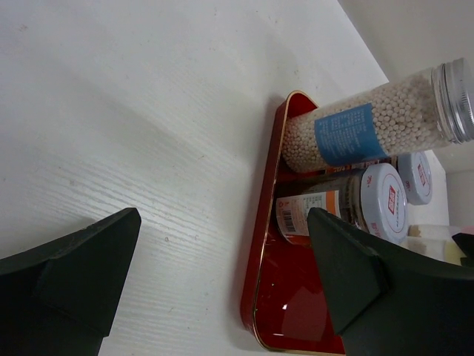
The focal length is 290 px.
How far past the fingertips, in the pointing direction, is the tall jar at x=420, y=113? A rough figure will do.
8 cm.
Where along the depth axis is the tray at x=284, y=308, counting from the camera? A rough figure will do.
26 cm.
side-to-side offset of the tall jar at x=420, y=113 from fingertips
A rough figure will do.
14 cm to the right.
How far to the left or right of where the gripper is pointing is the tray at x=284, y=308? A rough figure will do.
5 cm to the right.
